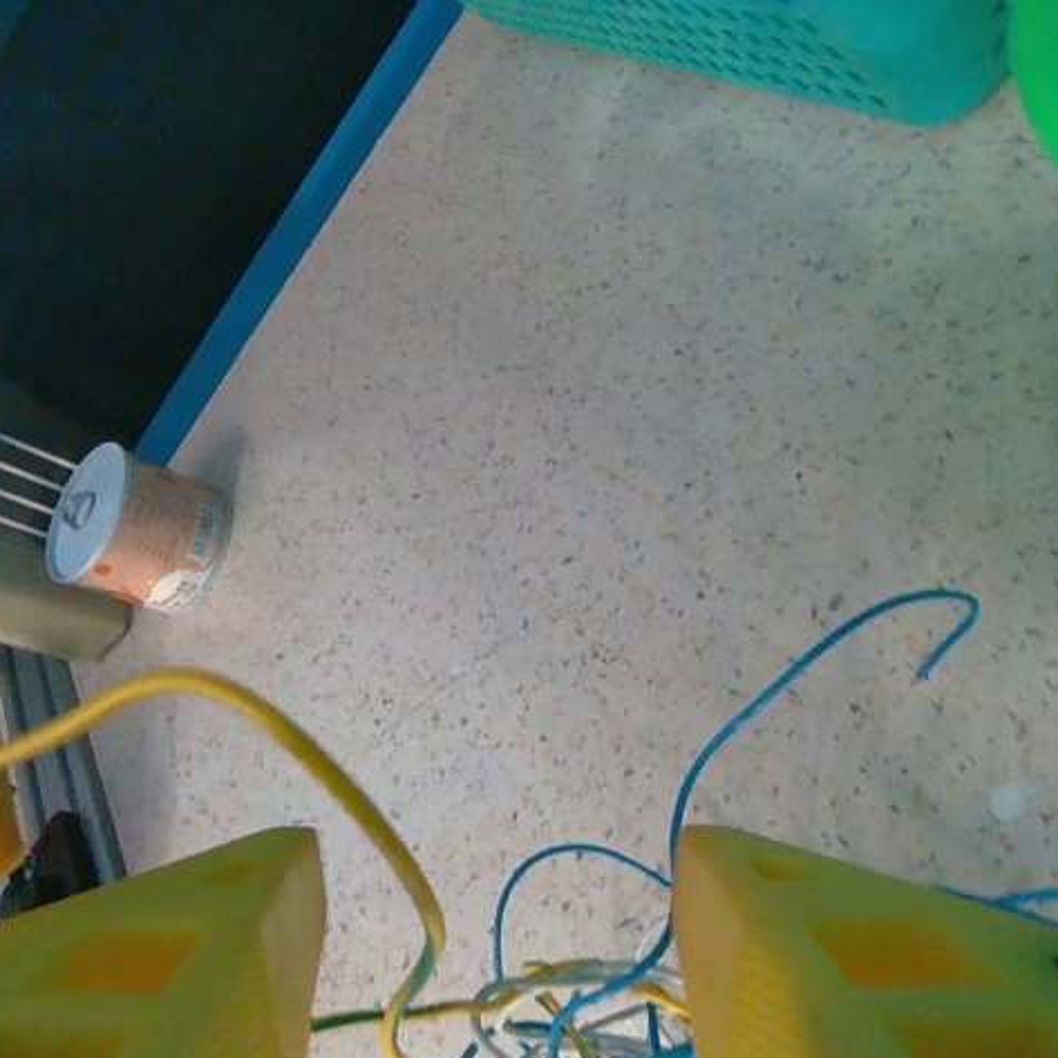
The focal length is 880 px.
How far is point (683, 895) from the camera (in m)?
0.085
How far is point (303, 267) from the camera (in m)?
0.510
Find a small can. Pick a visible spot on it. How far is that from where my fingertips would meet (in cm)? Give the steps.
Where the fingertips would meet: pixel (497, 871), depth ≈ 9.3 cm
Small can: pixel (137, 529), depth ≈ 42.3 cm
Ahead = object depth - fingertip depth = 42.3 - 9.3 = 33.0 cm
Right of the fingertips ≈ -16.9 cm
Down from the fingertips ≈ -4.3 cm
Distance = √(ahead² + right² + down²) = √(33.0² + (-16.9)² + (-4.3)²) = 37.3 cm
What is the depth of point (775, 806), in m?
0.230
